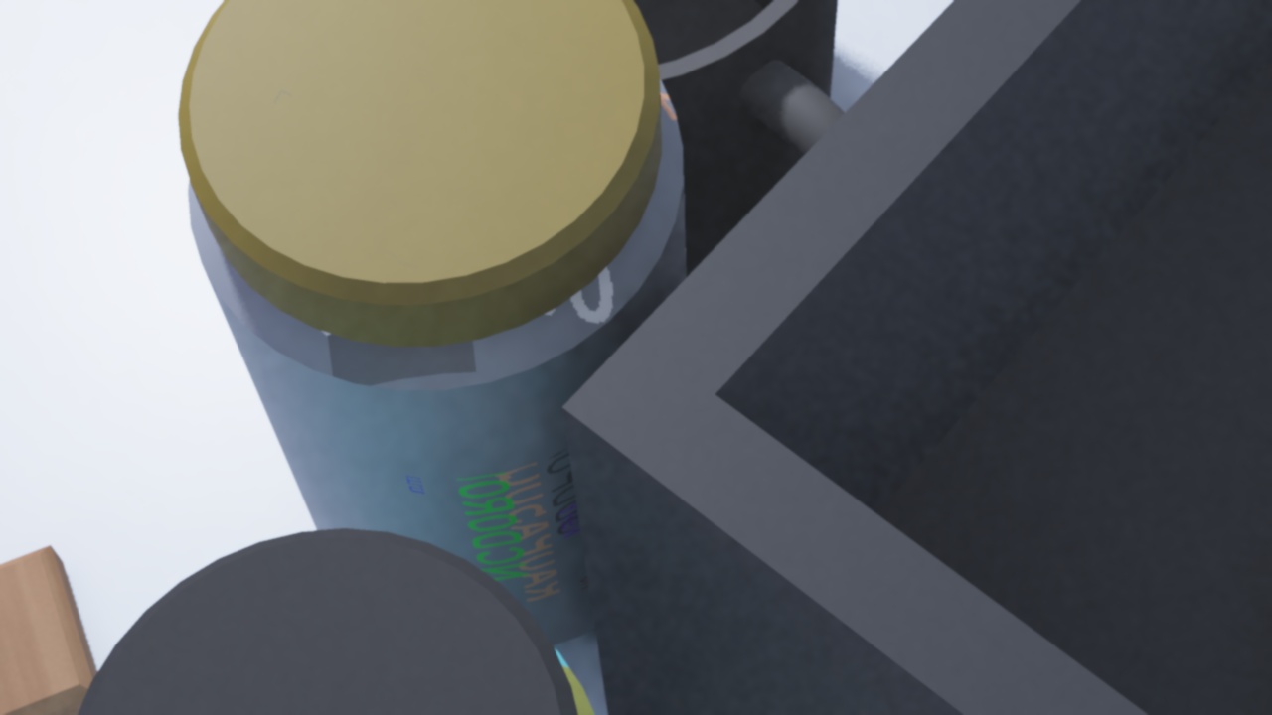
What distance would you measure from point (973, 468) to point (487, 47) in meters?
0.146

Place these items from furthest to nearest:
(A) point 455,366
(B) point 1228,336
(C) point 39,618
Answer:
(B) point 1228,336 → (C) point 39,618 → (A) point 455,366

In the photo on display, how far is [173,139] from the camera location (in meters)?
0.423

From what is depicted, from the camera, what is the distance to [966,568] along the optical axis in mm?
371

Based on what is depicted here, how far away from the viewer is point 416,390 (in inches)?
10.77

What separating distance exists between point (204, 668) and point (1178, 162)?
9.27 inches

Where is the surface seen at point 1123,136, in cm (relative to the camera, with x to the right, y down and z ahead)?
(8.2, -3.7, 35.3)

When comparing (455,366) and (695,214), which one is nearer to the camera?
(455,366)

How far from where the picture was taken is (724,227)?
0.382 m

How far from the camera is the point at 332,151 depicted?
0.267 meters

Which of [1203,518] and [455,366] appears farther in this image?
[1203,518]

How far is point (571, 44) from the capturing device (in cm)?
27.4

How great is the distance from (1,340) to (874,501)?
169mm

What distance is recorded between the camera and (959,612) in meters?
0.243

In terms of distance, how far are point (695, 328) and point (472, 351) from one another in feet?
0.100

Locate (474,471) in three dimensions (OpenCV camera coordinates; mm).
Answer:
(-23, 16, 296)

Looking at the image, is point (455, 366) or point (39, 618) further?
point (39, 618)

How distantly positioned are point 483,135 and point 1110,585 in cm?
15.9

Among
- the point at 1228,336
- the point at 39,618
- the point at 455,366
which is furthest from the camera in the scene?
the point at 1228,336

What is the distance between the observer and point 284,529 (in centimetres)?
38.2

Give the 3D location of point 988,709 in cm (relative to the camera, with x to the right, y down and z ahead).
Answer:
(4.0, 4.0, 23.8)

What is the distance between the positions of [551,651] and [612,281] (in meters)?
0.056

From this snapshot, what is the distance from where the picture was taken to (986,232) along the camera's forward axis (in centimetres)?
31.8
